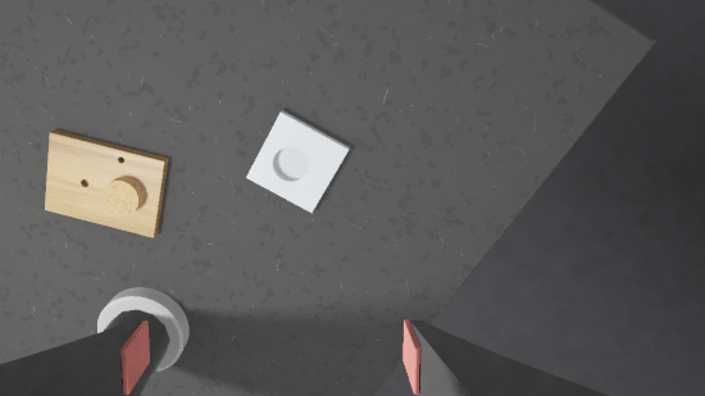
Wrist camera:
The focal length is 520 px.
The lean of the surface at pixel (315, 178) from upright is 90 deg.
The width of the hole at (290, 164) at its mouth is 3.2 cm.
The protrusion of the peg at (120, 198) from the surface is 1.1 cm.
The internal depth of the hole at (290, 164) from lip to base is 0.7 cm.
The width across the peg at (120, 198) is 3.4 cm.
